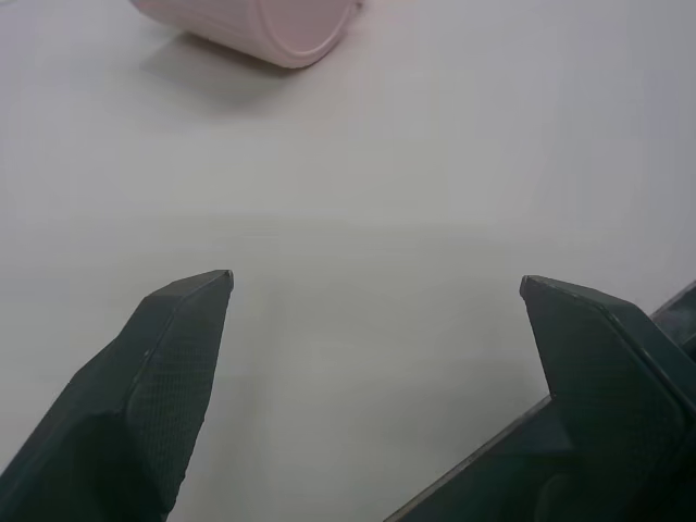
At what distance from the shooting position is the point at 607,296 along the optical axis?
7.7 centimetres

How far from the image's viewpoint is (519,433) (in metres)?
0.098

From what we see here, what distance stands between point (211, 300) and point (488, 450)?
2.78 inches

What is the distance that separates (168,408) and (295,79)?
0.159m

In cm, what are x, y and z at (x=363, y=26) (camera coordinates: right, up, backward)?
(0.7, 11.1, -20.1)

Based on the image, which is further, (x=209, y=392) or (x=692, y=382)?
(x=209, y=392)

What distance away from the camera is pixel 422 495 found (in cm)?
9.6

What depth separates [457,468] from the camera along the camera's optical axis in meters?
0.097

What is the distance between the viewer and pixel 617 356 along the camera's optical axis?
66 mm

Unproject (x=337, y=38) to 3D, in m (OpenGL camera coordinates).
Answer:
(-0.005, 0.098, -0.187)

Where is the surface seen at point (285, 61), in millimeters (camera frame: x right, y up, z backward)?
(-25, 79, -168)

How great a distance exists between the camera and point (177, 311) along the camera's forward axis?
0.231 feet

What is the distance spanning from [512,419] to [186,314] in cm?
7.6

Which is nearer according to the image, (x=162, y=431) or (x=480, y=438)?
(x=162, y=431)

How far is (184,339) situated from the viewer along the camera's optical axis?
7.2 centimetres

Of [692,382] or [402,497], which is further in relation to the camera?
[402,497]

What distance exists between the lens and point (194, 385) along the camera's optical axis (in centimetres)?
7.7

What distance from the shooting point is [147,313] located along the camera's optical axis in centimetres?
7.0

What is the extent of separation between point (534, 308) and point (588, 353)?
0.073ft
